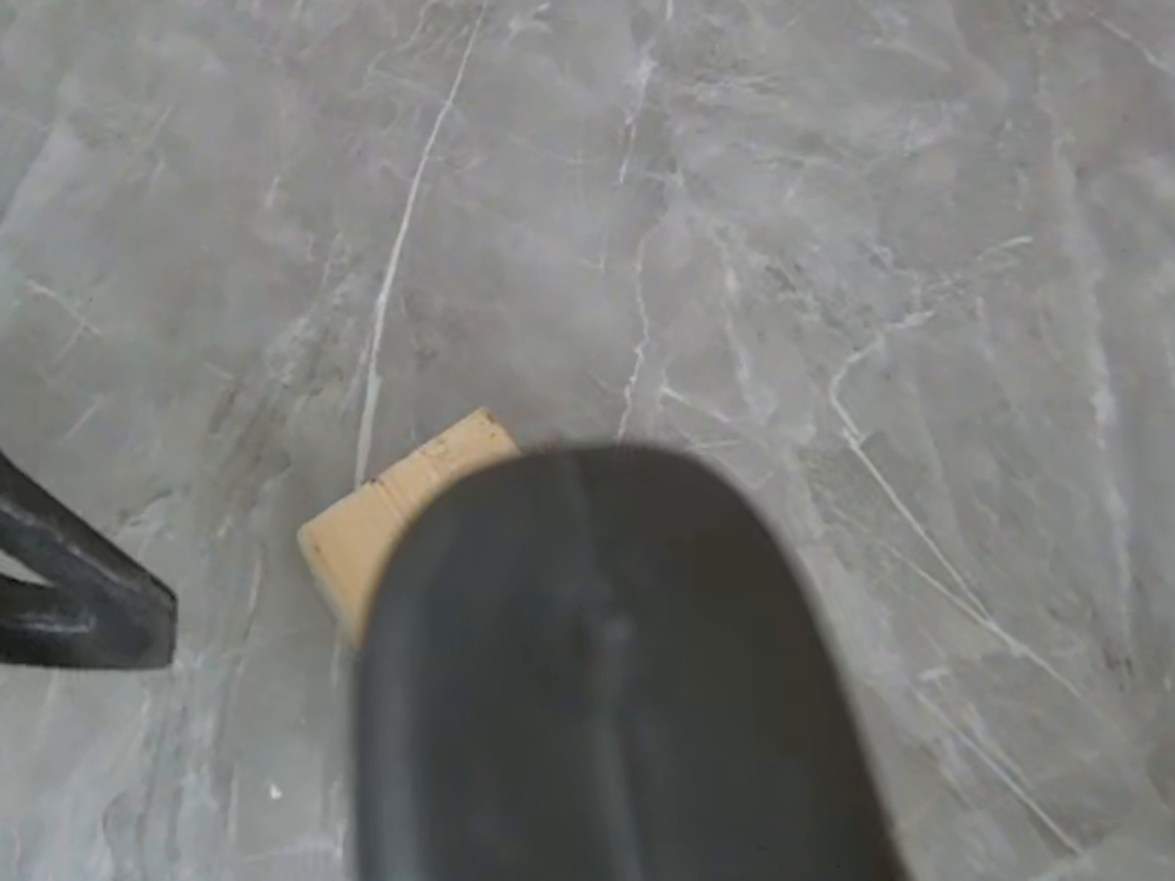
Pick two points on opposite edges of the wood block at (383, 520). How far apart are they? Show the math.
Real size ≈ 7.9 cm
Endpoints: (322, 592), (477, 411)
Size in the image = sqrt((477 - 322)^2 + (592 - 411)^2) = 238 px
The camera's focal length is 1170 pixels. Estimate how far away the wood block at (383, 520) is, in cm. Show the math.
Depth = focal length * real size / size in the image = 1170 * 7.9 / 238 = 38.8 cm
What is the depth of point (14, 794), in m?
0.396
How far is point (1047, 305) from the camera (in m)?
0.487
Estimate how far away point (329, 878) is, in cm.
37.5
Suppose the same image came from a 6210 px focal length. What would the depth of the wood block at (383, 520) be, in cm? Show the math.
Depth = focal length * real size / size in the image = 6210 * 7.9 / 238 = 206.1 cm
